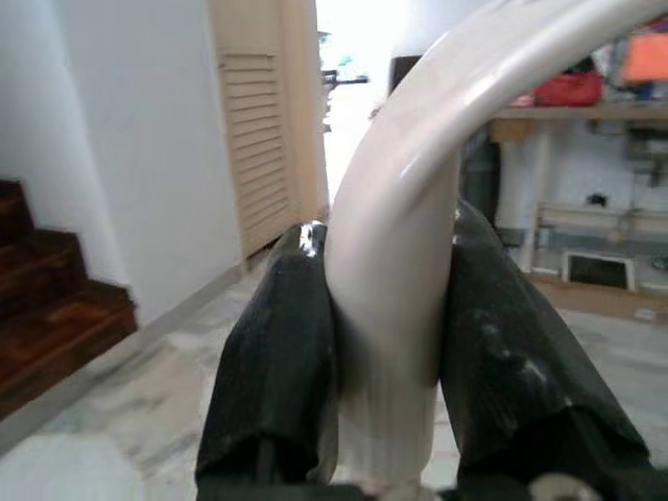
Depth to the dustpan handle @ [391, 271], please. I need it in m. 0.061 m.
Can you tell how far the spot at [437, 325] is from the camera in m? 0.070 m.
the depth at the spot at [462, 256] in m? 0.067 m.
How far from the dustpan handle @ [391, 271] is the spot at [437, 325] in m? 0.016 m.
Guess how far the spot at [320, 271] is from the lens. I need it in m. 0.071 m.
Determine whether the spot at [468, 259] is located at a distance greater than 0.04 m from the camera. Yep.
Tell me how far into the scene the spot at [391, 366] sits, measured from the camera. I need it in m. 0.071 m.
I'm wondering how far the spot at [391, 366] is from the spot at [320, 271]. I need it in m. 0.020 m.
